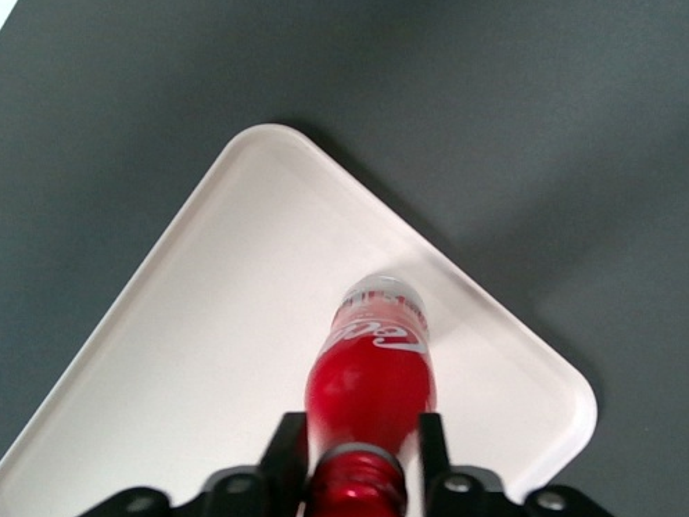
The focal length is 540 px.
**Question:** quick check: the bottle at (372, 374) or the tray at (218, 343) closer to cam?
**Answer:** The bottle

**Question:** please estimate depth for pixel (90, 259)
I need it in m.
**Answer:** 0.348 m

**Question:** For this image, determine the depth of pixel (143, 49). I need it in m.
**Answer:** 0.322 m

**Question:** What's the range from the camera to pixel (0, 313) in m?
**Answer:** 0.368 m

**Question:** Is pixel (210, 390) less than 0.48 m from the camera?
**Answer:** Yes

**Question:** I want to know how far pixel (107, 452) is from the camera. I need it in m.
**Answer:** 0.364 m

